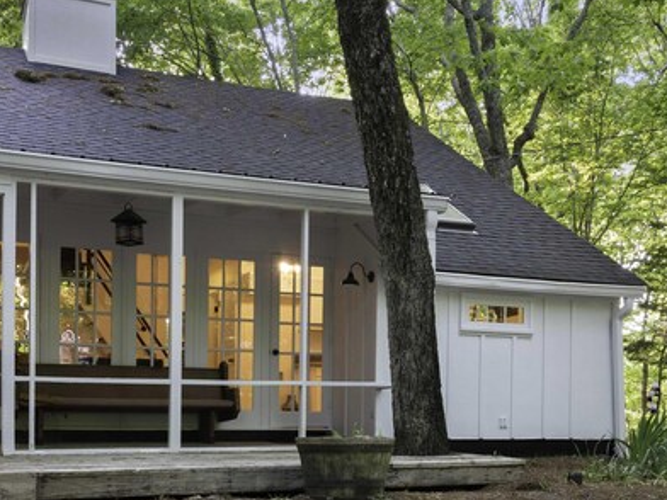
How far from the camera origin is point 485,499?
6.40 meters

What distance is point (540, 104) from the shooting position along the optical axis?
16.1 meters

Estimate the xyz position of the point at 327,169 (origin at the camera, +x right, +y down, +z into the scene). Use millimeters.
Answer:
(-63, -781, 8511)

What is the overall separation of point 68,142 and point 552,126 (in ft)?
42.8

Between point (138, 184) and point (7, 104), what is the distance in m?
2.11

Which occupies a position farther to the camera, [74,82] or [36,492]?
[74,82]

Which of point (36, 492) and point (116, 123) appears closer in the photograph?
point (36, 492)

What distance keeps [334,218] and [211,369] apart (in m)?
2.09

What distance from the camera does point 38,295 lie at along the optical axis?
8183 millimetres

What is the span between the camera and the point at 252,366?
908 cm

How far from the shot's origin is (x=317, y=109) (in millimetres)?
11468

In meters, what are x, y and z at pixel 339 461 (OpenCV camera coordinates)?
(0.04, 1.42, 5.80)

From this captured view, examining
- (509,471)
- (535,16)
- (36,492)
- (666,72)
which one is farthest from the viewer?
(535,16)

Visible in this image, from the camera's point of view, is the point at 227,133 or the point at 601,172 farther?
the point at 601,172

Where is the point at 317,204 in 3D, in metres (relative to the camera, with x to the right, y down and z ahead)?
(-0.14, -0.39, 7.62)

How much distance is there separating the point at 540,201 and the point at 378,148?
11898mm

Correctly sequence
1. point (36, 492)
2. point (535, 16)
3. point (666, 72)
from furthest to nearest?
point (535, 16)
point (666, 72)
point (36, 492)

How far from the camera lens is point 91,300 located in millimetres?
8425

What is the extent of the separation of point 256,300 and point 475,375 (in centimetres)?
239

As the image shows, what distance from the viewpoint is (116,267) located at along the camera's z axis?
857 cm

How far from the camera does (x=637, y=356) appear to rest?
17.7 meters

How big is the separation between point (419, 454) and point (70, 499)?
2.87 meters

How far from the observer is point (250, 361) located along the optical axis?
9087 mm
